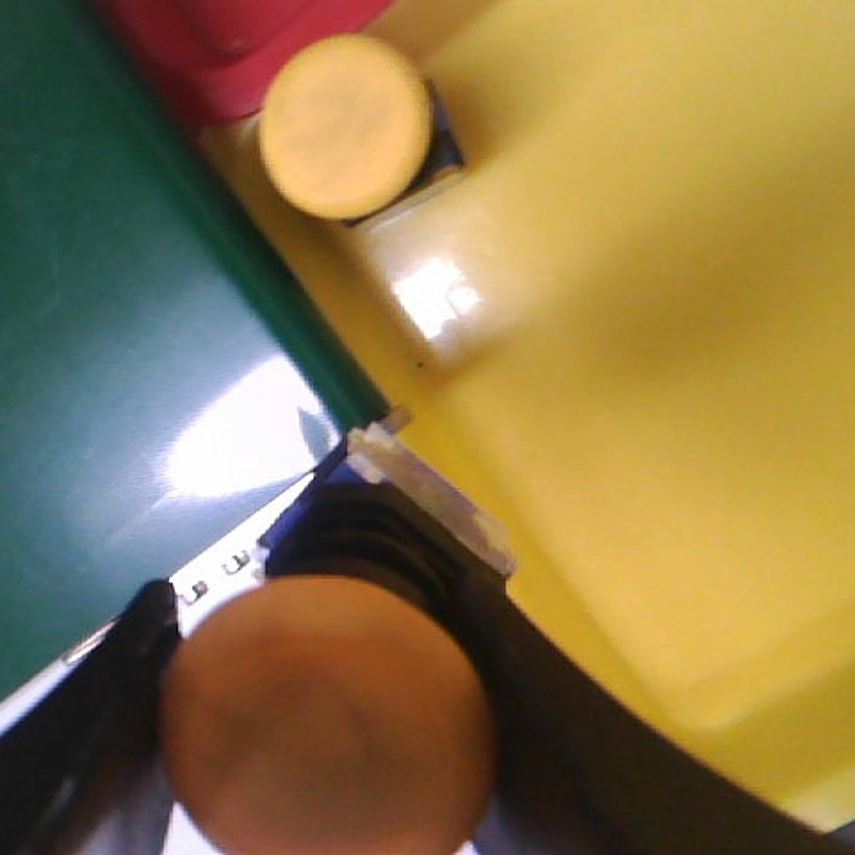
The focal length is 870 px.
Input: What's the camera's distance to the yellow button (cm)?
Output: around 19.3 centimetres
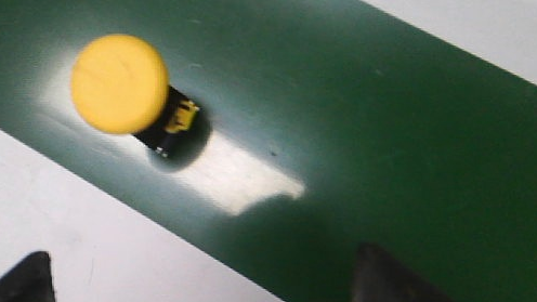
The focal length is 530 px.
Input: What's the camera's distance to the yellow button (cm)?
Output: around 17.9 centimetres
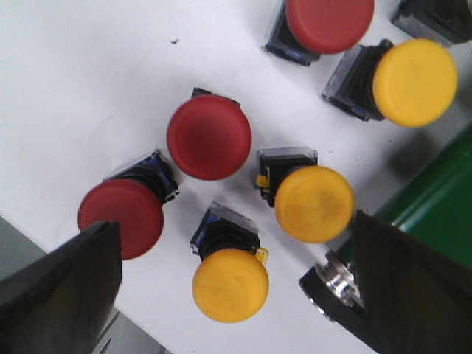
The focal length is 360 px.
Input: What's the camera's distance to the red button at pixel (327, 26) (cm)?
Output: around 15.6 centimetres
